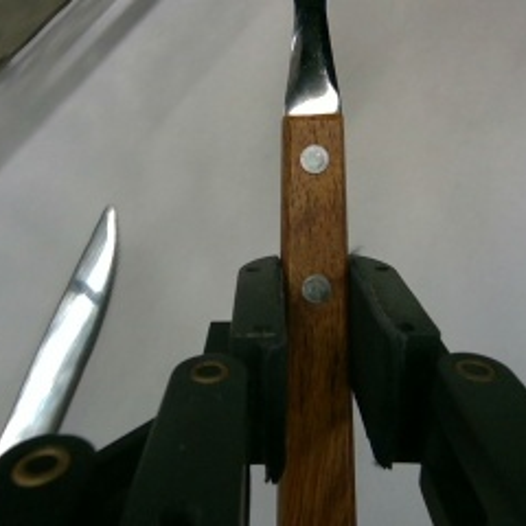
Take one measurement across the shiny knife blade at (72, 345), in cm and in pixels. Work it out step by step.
Actual size ≈ 1.6 cm
Opposite edges: (44, 334), (89, 352)
Apparent size = √((89 − 44)² + (352 − 334)²) = 48 px
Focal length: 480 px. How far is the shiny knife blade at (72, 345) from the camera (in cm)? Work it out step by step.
Depth = focal length × actual size / apparent size = 480 × 1.6 / 48 = 16.0 cm
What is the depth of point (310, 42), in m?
0.094
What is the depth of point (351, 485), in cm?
8.2
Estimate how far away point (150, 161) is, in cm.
17.5
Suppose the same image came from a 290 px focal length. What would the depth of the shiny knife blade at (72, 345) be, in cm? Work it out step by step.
Depth = focal length × actual size / apparent size = 290 × 1.6 / 48 = 9.7 cm
